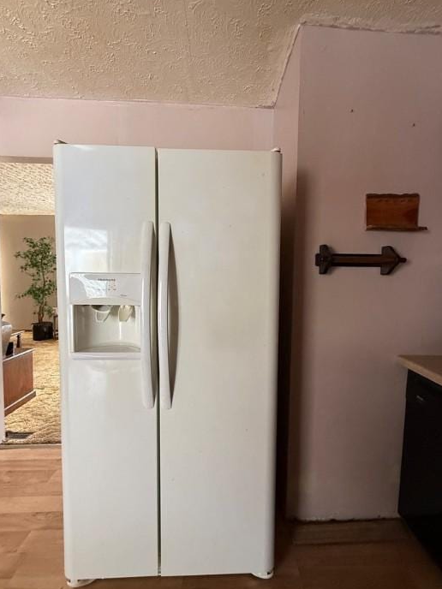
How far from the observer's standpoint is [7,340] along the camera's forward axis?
131 inches

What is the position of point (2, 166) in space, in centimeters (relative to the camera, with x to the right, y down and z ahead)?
(-215, -126, 341)

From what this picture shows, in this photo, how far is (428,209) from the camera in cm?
161

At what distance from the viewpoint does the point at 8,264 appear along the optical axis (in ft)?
24.0

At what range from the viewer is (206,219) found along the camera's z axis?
1.29m

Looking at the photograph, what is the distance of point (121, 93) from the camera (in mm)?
2104

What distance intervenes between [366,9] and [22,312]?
25.9 feet

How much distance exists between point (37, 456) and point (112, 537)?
1282 millimetres

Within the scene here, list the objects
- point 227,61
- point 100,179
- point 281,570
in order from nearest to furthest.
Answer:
point 100,179 < point 281,570 < point 227,61

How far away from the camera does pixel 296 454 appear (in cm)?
169

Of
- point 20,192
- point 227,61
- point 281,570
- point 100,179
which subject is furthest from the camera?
point 20,192

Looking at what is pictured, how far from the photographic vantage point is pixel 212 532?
4.56 feet

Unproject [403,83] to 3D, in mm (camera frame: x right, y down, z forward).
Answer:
(849, -984, 1569)

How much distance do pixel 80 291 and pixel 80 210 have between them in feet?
0.98

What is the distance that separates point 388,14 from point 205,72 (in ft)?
3.01

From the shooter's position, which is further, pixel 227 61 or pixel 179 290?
pixel 227 61

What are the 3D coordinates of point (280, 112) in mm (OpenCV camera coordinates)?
(354, -1079, 2014)

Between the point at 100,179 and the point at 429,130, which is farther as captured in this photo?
the point at 429,130

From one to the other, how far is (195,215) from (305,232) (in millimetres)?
596

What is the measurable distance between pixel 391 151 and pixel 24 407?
3.55 meters

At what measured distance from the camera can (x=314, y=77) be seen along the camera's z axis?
1558 millimetres

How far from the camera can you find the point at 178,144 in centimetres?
222

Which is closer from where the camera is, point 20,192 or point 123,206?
point 123,206
